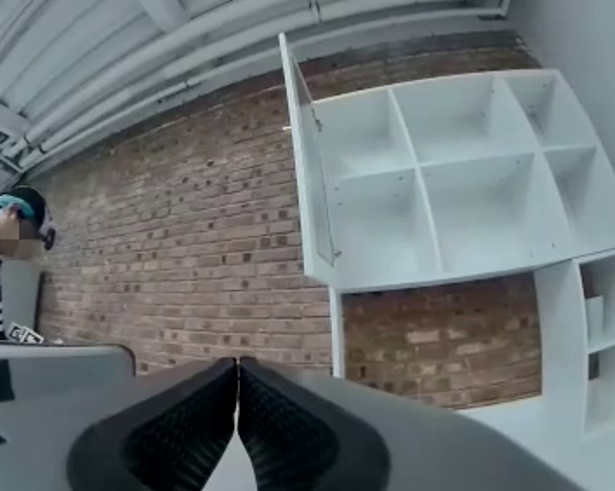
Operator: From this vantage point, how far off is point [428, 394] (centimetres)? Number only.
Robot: 90.2
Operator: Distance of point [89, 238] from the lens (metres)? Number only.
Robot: 1.362
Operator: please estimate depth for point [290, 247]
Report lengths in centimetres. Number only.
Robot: 111.4
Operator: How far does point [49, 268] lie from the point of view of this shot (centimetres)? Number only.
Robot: 140.1
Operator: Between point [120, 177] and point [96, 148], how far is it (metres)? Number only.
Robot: 0.578
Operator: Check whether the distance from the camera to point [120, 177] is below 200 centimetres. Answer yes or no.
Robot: Yes
